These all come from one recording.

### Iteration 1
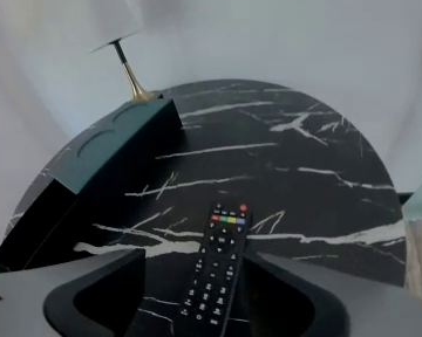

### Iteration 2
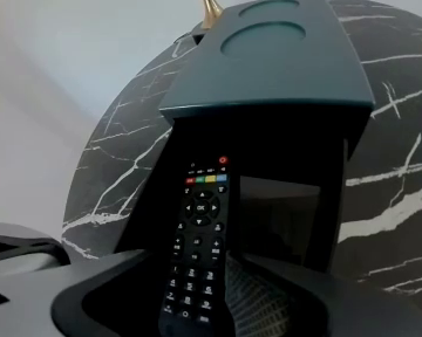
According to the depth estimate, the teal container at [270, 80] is 4 inches from the camera.
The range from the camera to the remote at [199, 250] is 4 inches.
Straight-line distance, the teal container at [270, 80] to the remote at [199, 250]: 5 inches.
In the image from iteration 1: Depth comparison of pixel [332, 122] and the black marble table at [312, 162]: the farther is pixel [332, 122].
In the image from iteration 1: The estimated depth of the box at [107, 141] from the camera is 10 inches.
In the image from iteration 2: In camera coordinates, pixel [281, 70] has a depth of 4 inches.
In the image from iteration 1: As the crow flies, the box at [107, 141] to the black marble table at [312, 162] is 12 inches.
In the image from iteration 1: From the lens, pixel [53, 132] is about 37 inches away.
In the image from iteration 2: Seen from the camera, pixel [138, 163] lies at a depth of 9 inches.
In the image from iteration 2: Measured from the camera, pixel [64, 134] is 38 inches away.
